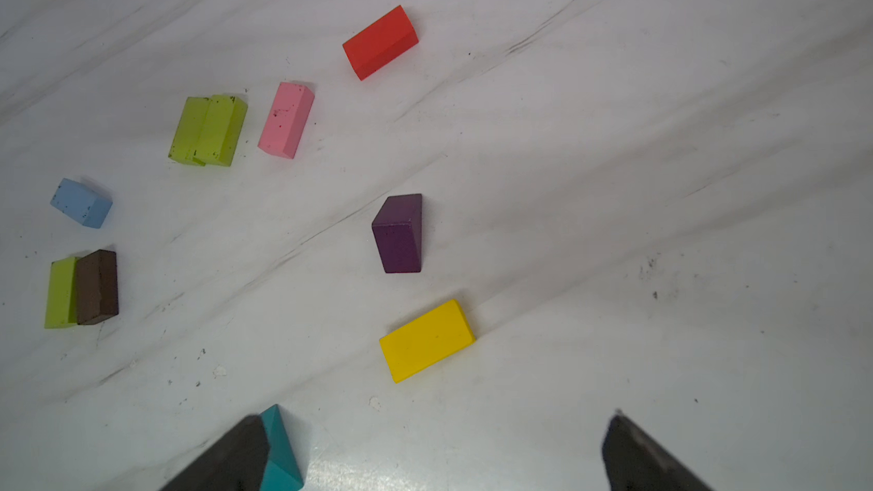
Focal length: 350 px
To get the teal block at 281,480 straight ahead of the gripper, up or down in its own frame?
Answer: down
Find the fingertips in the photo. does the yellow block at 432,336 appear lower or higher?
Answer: Higher.
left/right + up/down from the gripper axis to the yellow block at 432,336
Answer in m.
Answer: 0.002 right / 0.074 down
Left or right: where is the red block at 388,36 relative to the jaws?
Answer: left
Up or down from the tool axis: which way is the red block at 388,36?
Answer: up
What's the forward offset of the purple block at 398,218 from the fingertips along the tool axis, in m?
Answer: 0.163
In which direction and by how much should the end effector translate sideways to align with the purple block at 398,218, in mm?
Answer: 22 left
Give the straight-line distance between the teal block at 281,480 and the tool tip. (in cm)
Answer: 21.1
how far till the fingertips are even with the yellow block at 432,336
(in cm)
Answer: 11.9
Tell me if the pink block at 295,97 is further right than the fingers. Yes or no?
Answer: No.
